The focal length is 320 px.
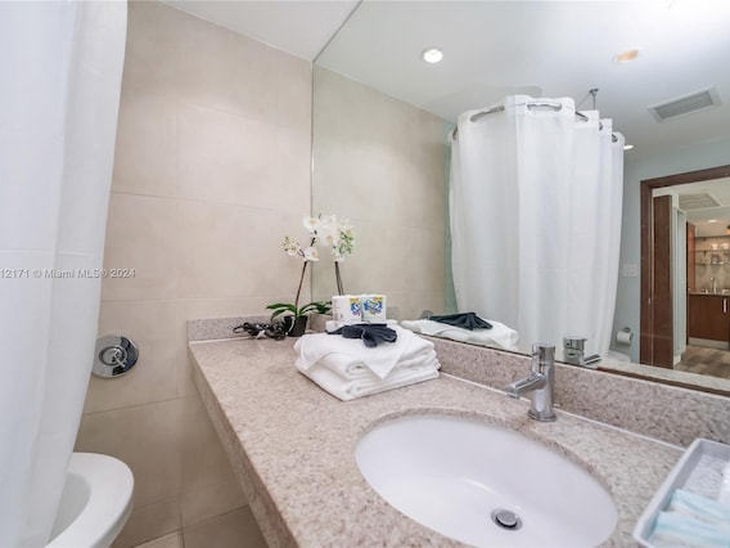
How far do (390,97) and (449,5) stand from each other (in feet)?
1.13

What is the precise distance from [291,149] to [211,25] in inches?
21.7

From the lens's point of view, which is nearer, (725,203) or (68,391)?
(725,203)

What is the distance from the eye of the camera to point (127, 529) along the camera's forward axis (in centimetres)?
120

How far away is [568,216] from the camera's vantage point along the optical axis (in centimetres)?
72

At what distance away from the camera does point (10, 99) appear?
57cm

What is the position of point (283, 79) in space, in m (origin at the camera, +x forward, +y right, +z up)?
(1.52, -0.37, 0.90)

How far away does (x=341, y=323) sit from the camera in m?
1.13

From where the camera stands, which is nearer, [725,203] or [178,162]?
[725,203]

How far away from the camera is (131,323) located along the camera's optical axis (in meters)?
1.20

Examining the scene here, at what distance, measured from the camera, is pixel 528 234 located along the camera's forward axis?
79 centimetres

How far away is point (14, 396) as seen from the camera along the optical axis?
1.85 ft

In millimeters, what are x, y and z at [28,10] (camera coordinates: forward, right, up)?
(595, -582, 457)

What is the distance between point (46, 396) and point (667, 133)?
1.28 m

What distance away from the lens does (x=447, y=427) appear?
26.0 inches

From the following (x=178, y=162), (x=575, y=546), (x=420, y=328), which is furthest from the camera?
(x=178, y=162)

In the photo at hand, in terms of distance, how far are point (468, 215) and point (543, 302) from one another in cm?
34

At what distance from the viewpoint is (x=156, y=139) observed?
1.24 m

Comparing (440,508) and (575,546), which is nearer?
(575,546)

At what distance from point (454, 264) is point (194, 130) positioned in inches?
44.5

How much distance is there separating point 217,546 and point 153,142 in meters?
1.53

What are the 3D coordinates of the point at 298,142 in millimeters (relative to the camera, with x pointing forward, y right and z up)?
(1547, -307, 623)

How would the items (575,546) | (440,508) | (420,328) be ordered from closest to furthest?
1. (575,546)
2. (440,508)
3. (420,328)
